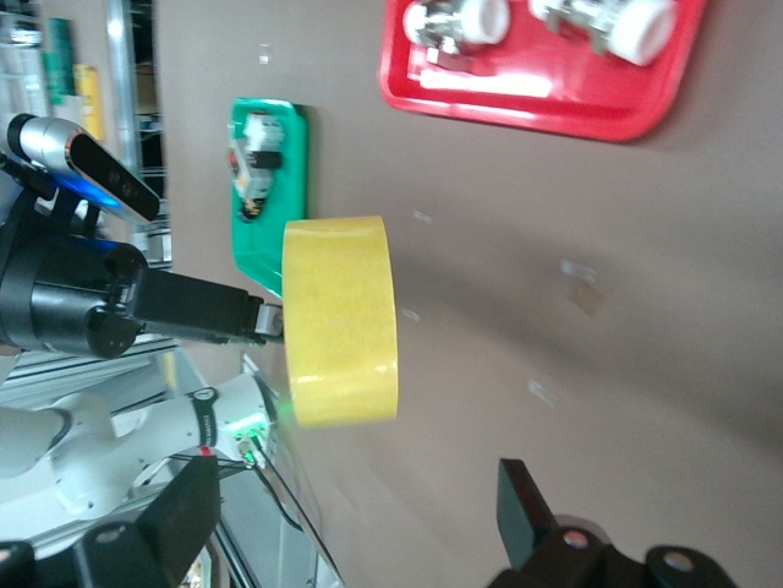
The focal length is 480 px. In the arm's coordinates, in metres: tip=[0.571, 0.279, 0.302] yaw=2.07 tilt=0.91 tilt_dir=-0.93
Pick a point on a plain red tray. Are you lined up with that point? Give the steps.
Plain red tray: at (542, 80)
Where the gripper would land if it went straight down: (699, 315)
Gap right in the image ≈ -0.148 m
Gap up in the image ≈ 0.188 m
Image right, in the arm's axes = (cos(yaw), sin(yaw)) = (cos(2.07), sin(2.07)) = (-0.479, 0.878)
Image up, in the arm's axes = (-sin(yaw), cos(yaw)) = (-0.878, -0.479)
Move = gap right × image right + gap up × image up = -0.148 × (-0.479, 0.878) + 0.188 × (-0.878, -0.479) = (-0.094, -0.220) m
Target = tip + move = (0.571, 0.279) + (-0.094, -0.220) = (0.477, 0.059) m
Distance to move = √((-0.094)² + (-0.220)²) = 0.239 m
Lined up (within 0.02 m)? 0.239 ≥ 0.02, so no
